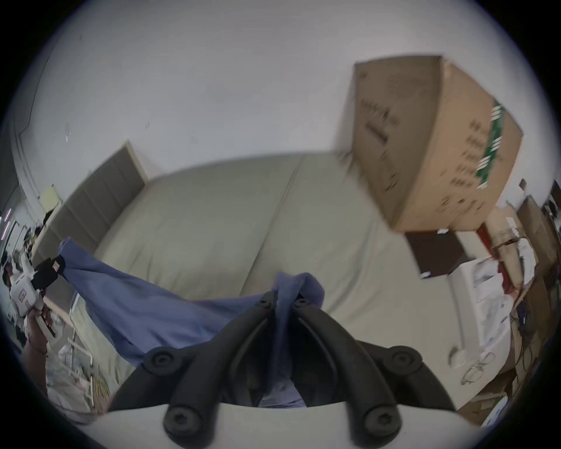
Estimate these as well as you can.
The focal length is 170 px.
closest to cam between the surface at (143, 244) and the surface at (138, 167)?
Answer:
The surface at (143, 244)
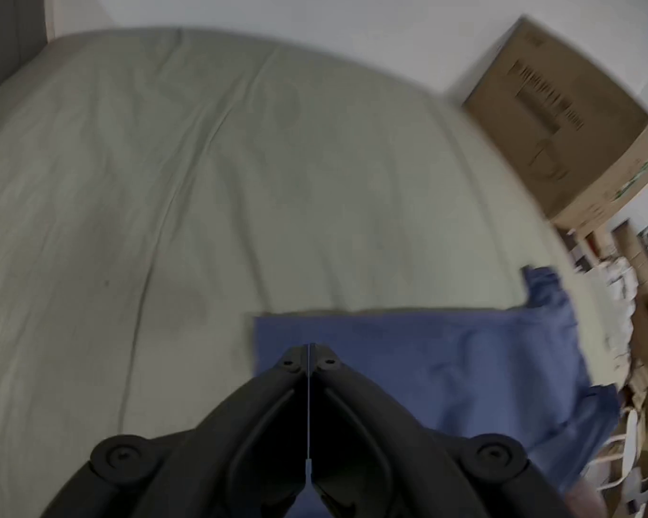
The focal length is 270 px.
closest to cam between the surface at (446, 231) and the surface at (393, 379)?
Answer:
The surface at (393, 379)
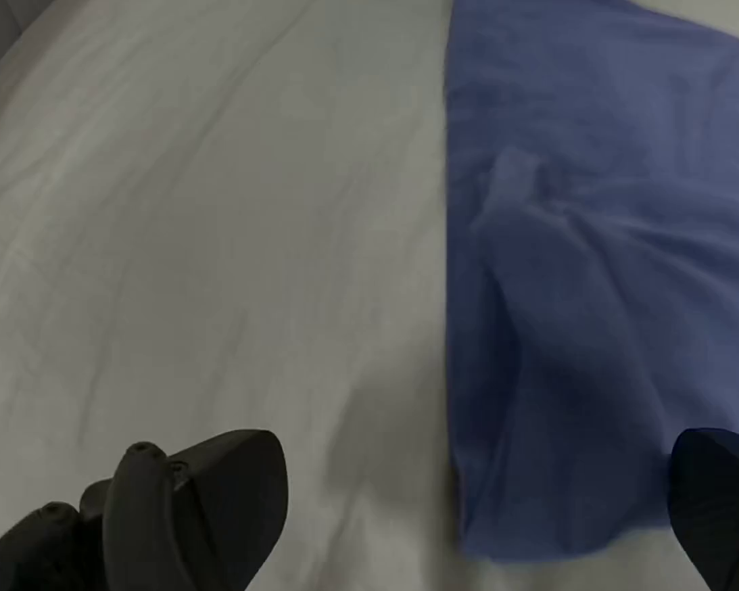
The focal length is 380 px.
closest to cam between the surface at (596, 44) and the surface at (171, 386)?
Answer:
The surface at (171, 386)
